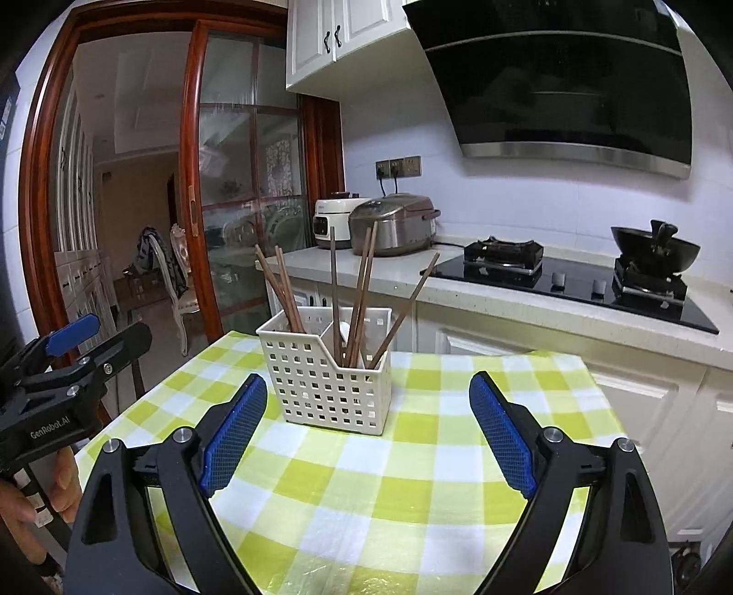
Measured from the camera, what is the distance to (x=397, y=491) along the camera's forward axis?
0.826 feet

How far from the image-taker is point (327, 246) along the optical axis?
4.037 feet

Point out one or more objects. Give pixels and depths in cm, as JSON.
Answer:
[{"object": "holder", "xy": [331, 380], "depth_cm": 31.4}]

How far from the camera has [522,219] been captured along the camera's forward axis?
0.93 m

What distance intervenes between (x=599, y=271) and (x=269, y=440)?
3.115ft

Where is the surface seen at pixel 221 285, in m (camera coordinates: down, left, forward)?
(-0.081, 0.682, 1.191)

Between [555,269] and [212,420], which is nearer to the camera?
[212,420]

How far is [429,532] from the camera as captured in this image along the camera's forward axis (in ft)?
0.65

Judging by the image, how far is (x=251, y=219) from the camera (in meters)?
1.25

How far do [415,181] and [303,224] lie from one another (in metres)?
0.67

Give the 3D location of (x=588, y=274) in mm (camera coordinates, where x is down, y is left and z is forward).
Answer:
(-78, -612, 613)

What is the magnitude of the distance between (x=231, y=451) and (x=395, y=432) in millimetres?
296

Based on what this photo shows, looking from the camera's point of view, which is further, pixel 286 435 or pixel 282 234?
pixel 282 234

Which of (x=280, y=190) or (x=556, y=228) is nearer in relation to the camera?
(x=556, y=228)

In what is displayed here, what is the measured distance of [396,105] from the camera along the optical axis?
1103 millimetres

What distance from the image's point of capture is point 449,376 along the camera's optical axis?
1.470ft

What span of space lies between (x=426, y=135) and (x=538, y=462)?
4.243ft

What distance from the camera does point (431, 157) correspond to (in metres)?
1.09
